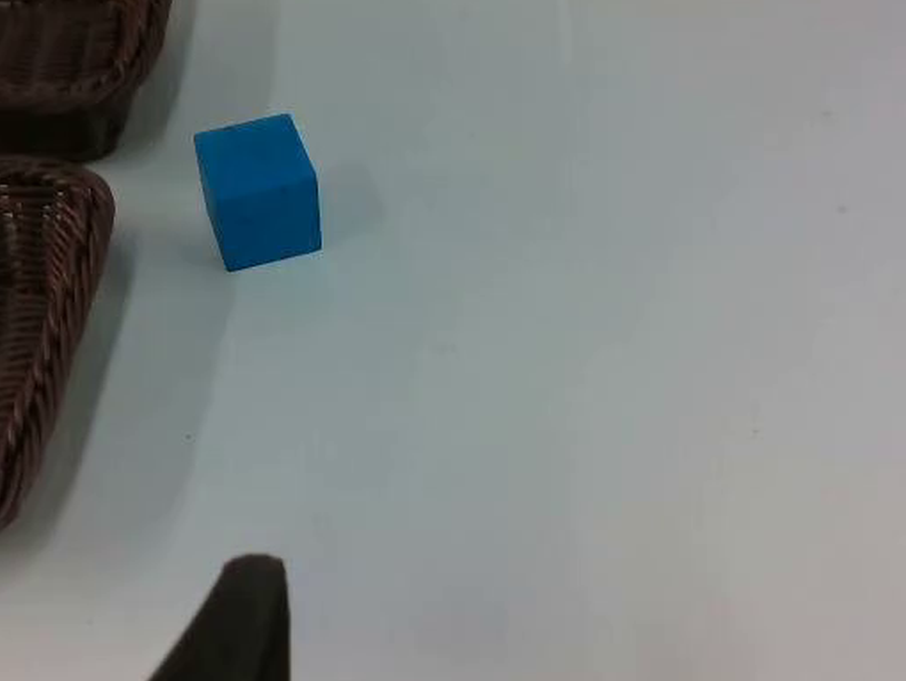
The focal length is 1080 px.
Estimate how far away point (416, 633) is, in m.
0.404
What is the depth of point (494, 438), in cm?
45.7
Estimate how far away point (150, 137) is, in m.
0.592
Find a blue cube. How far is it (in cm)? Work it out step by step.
Pixel: (258, 191)
Edge pixels: (245, 123), (277, 260)
Apparent size = √((277 − 245)² + (260 − 123)²) = 141 px
Real size ≈ 6.7 cm
Distance from the camera = focal length × real size ÷ apparent size = 1080 × 6.7 ÷ 141 = 51.3 cm
